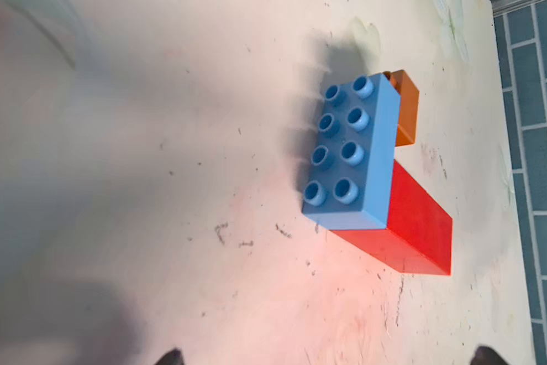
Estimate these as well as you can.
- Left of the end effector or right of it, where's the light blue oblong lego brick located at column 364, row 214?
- Right.
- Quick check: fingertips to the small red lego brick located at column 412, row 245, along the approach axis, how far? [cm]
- 6.9 centimetres.
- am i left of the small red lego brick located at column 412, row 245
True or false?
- True.
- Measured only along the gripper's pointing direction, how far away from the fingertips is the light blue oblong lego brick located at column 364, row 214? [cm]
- 5.3 centimetres.
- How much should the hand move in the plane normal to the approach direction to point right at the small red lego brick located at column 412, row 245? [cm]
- 3.8 centimetres to the right / 2.7 centimetres down.
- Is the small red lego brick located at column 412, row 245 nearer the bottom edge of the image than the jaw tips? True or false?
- False.
